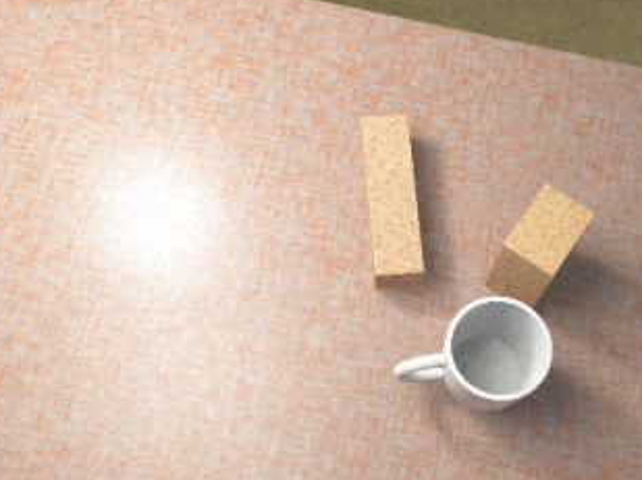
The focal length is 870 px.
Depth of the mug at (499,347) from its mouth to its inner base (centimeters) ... 8 cm
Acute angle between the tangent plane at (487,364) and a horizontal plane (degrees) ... 0 degrees
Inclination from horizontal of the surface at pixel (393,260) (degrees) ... 0 degrees
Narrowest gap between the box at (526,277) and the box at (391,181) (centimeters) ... 5 cm
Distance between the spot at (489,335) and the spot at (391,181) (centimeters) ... 15 cm
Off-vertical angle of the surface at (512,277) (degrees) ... 0 degrees
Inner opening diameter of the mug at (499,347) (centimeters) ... 7 cm
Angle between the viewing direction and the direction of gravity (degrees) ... 21 degrees
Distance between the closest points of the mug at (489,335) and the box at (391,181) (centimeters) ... 5 cm
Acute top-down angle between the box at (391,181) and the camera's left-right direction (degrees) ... 86 degrees
